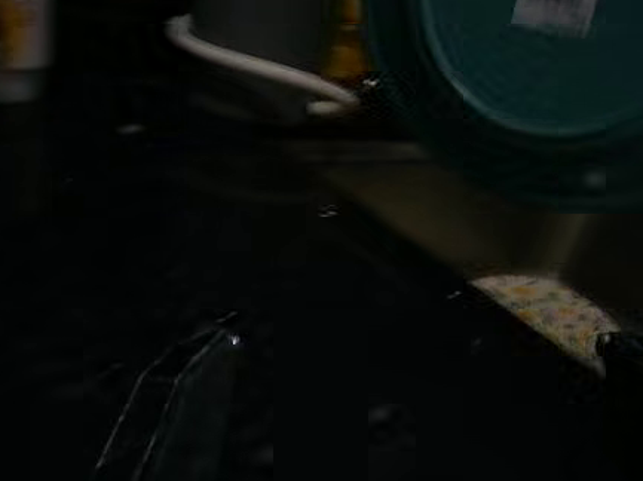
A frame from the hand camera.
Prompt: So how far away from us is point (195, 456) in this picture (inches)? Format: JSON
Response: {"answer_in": 3.3}

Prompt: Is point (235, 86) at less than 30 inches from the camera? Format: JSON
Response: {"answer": true}

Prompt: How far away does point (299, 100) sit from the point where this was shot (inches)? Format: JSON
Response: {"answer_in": 19.3}

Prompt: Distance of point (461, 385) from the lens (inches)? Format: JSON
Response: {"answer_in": 10.1}

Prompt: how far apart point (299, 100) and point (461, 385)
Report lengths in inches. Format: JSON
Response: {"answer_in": 11.9}

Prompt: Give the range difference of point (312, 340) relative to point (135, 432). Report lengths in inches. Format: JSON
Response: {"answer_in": 7.4}

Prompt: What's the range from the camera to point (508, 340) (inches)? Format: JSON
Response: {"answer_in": 11.5}

